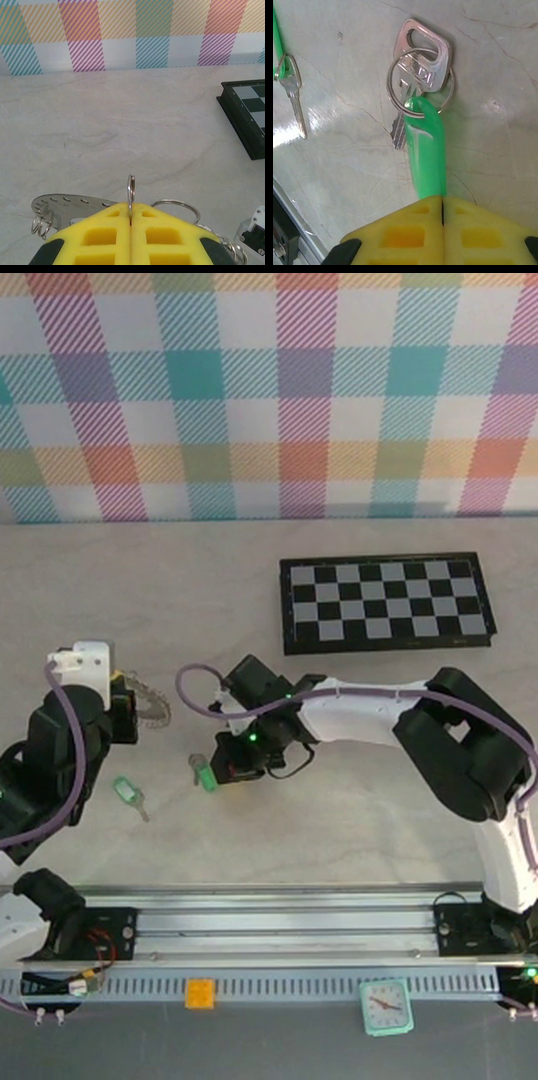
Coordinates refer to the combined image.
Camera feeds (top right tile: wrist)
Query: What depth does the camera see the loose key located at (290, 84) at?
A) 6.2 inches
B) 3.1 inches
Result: A
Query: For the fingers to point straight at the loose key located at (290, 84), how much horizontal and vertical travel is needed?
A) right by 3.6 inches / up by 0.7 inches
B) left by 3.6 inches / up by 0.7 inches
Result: B
